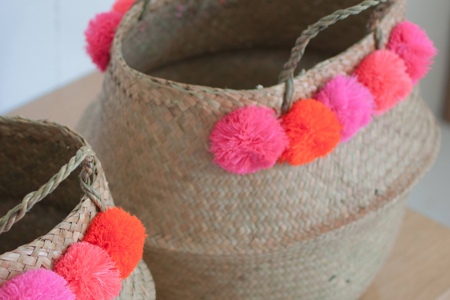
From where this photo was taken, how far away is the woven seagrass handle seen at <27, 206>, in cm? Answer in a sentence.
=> That's 69.2 cm.
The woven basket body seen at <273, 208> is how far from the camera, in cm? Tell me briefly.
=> About 84.7 cm.
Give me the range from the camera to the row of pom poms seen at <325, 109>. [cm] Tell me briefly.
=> Roughly 82.6 cm from the viewpoint.
